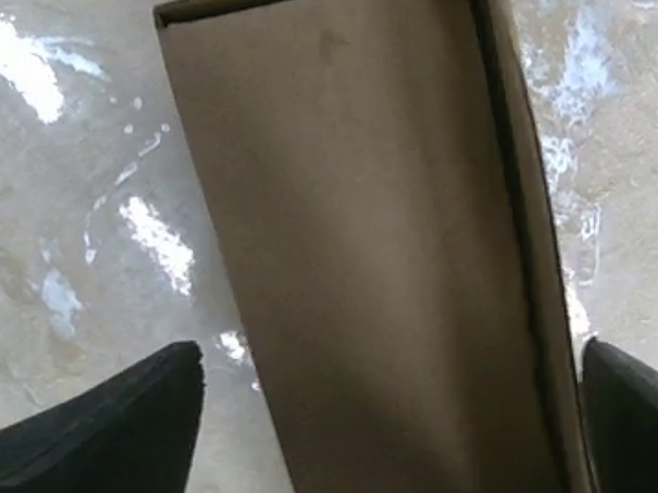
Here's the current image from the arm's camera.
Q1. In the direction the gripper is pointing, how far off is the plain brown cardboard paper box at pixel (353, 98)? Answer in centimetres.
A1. 1.4 cm.

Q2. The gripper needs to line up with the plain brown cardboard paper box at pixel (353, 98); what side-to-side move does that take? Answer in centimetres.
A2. 0.5 cm to the left.

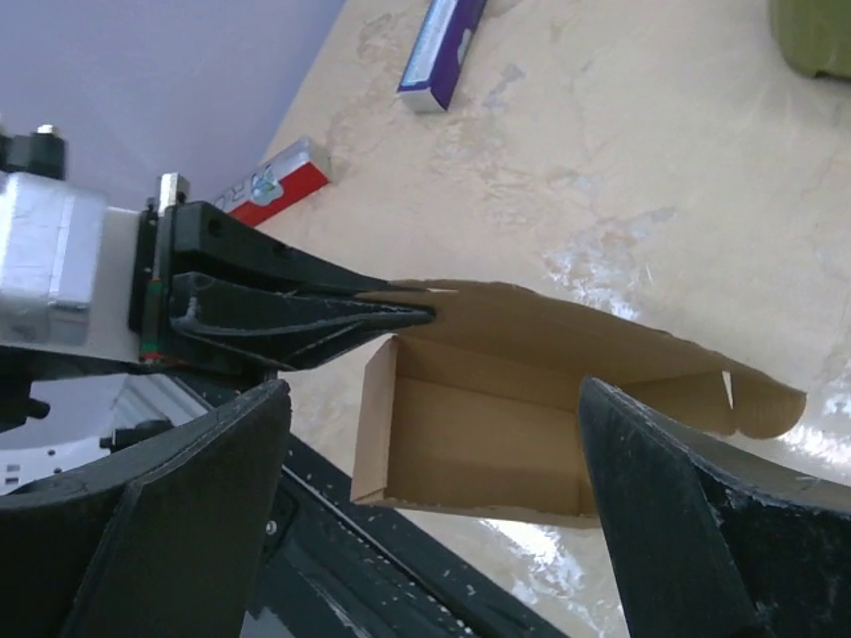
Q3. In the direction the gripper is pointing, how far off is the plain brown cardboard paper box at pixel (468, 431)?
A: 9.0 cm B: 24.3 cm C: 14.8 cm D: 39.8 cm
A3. A

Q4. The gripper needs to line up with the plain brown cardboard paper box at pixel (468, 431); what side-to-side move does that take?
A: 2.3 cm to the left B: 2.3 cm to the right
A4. B

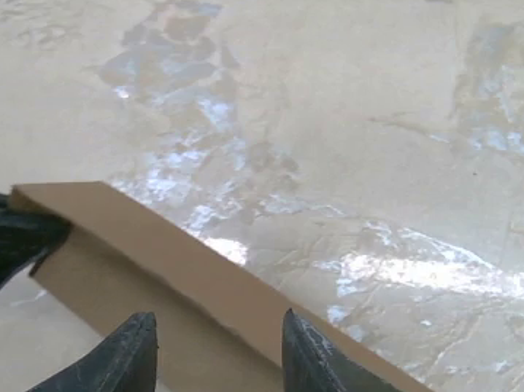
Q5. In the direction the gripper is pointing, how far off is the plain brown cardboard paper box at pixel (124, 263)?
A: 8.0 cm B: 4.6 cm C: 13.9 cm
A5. A

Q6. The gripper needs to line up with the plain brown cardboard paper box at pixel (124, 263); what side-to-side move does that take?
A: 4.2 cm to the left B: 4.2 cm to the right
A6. A

